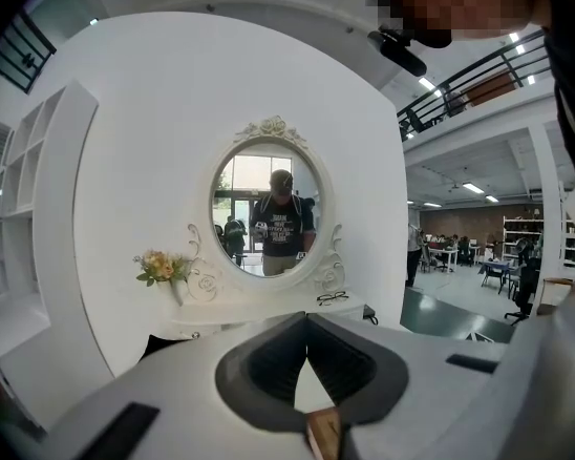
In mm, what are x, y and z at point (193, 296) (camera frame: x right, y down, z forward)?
(-373, 257, 551)

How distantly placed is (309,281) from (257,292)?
0.22 m

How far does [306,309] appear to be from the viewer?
549 millimetres

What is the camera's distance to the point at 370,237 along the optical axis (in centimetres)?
71.4

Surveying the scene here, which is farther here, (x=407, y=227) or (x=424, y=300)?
(x=424, y=300)

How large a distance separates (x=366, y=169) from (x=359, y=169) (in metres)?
0.05

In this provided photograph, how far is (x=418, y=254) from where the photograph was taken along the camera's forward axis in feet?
10.80

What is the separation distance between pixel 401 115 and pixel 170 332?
4994mm

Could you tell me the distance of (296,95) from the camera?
63.1 centimetres

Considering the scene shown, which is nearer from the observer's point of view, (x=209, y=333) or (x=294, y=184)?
(x=209, y=333)

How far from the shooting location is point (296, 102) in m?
0.63

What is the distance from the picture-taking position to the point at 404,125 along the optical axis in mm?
2852

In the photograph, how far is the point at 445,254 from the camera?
377.8 centimetres

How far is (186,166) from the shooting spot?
534 mm

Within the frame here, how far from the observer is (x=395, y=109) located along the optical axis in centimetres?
80.9

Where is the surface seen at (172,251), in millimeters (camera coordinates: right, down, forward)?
(-434, 76, 530)

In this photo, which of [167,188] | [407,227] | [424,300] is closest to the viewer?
[167,188]

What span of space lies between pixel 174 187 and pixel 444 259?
6.63m

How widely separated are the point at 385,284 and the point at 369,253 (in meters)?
0.22

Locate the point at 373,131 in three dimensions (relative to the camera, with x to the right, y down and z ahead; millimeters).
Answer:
(467, -560, 737)

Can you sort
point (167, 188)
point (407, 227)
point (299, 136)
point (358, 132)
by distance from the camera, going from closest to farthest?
point (167, 188), point (299, 136), point (358, 132), point (407, 227)

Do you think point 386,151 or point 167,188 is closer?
point 167,188

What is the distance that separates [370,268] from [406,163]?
328.6 centimetres
